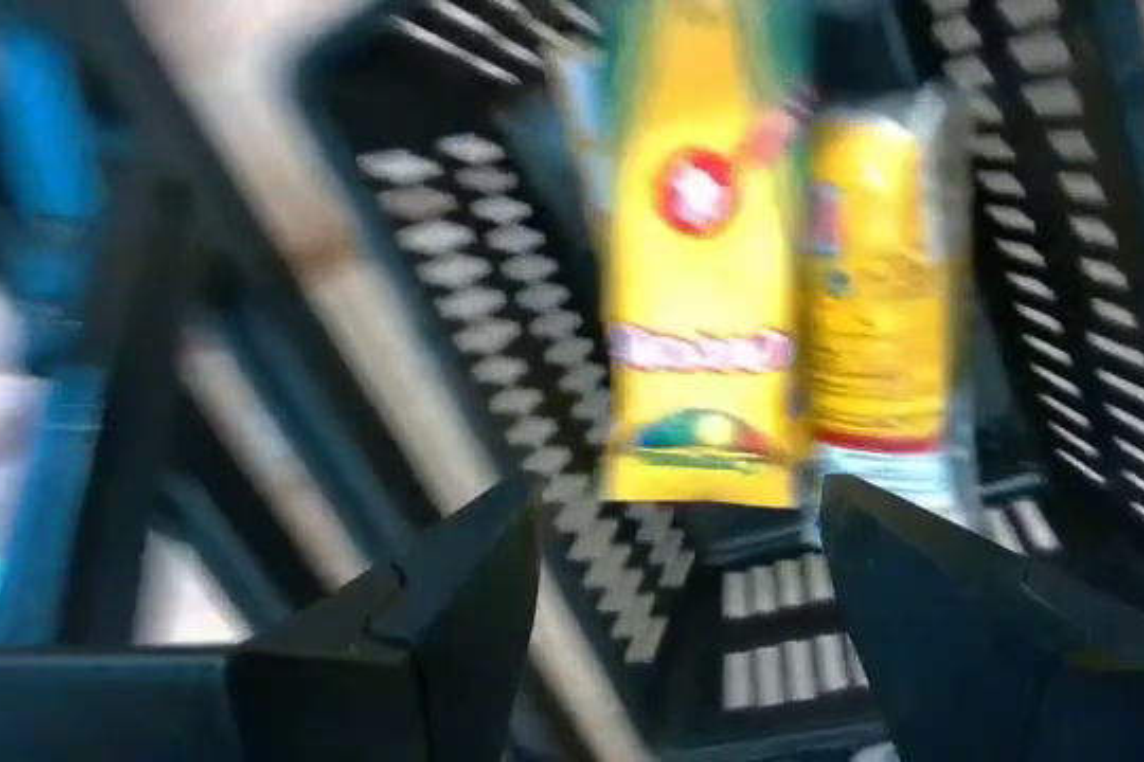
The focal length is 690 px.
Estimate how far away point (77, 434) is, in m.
0.126
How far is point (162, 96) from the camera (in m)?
0.169
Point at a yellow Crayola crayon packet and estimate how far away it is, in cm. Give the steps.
Position in the image: (702, 92)
Edges: (601, 253), (794, 254)
Size in the image = sqrt((794 - 601)^2 + (254 - 253)^2) = 193 px
Real size ≈ 3.6 cm
Depth = focal length * real size / size in the image = 690 * 3.6 / 193 = 12.9 cm
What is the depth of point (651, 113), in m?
0.120
